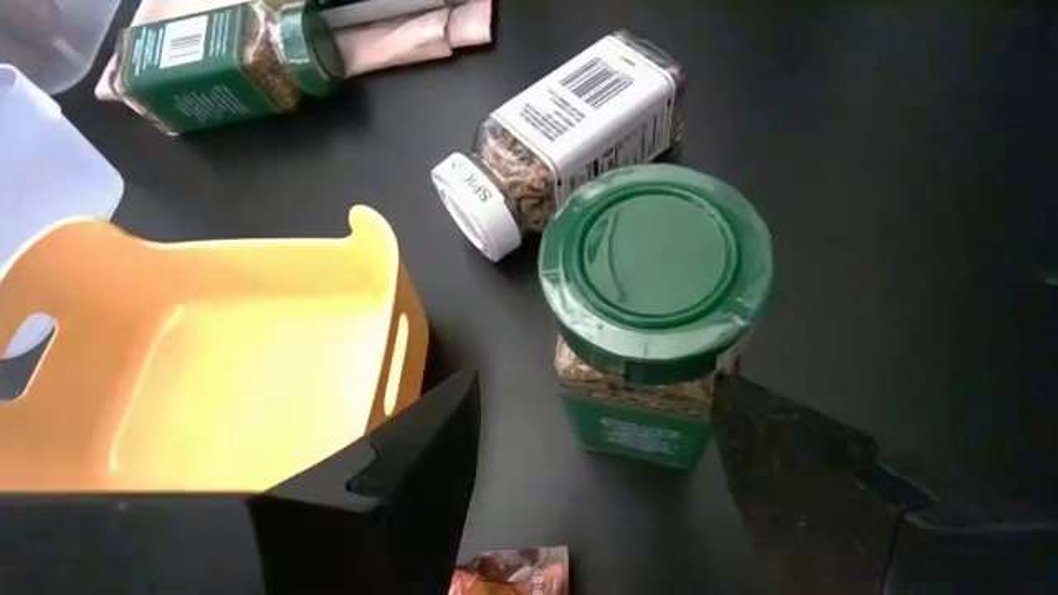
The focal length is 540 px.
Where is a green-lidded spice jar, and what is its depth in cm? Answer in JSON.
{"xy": [655, 248], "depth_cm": 10.5}
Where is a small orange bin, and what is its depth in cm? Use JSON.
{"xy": [233, 356], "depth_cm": 23.0}
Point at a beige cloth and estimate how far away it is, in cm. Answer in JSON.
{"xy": [417, 38], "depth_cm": 29.8}
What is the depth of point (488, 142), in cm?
21.1
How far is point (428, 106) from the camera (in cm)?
28.5
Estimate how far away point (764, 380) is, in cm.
19.5
